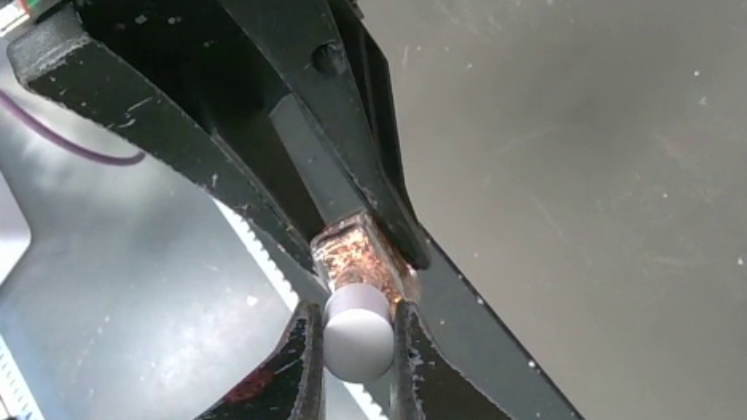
<question>Give me the range from the camera to the white cap located at (359, 330). A rough figure will do. Say it as you would aloud.</question>
<answer>one hundred twenty-five millimetres</answer>
<question>How long is the white cap located at (359, 330) from one end to the other? A rough figure will do. Say it as you would aloud.</question>
<answer>twenty-two millimetres</answer>
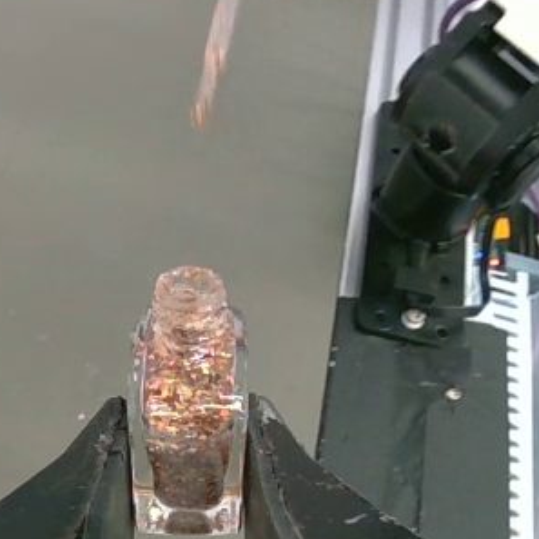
<question>Give me the range from the camera to the bottle. A rough figure will do. Say it as you would aloud.</question>
<answer>one hundred seventeen millimetres</answer>
<question>How long is the bottle from one end to the other? A rough figure will do. Say it as you would aloud.</question>
<answer>forty-eight millimetres</answer>
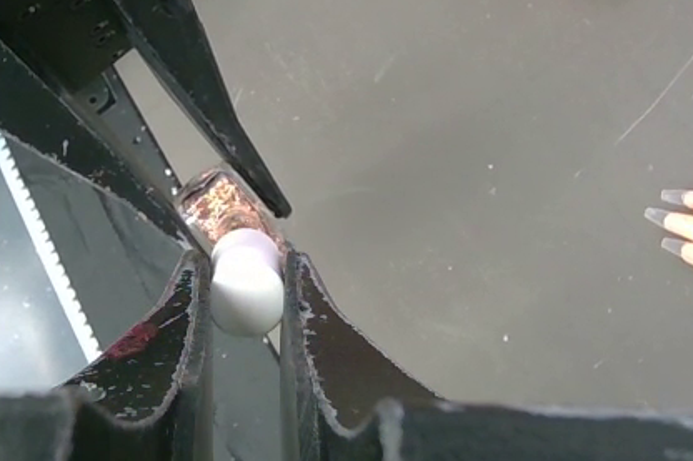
<question>Give me the range from the camera to the small white round knob. A rough figure will do. Say it as you would aloud.</question>
<answer>one hundred twenty-five millimetres</answer>
